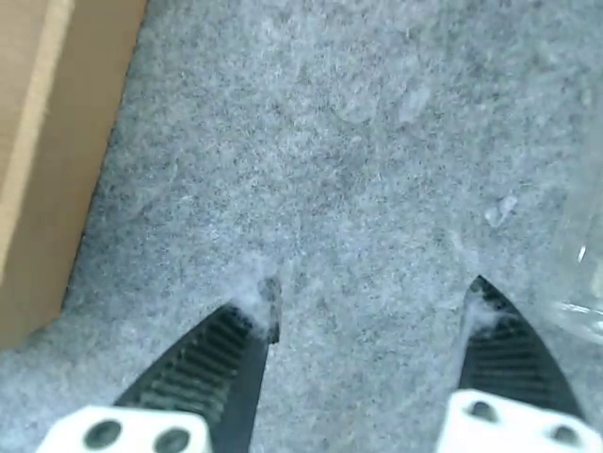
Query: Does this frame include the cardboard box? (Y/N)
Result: Y.
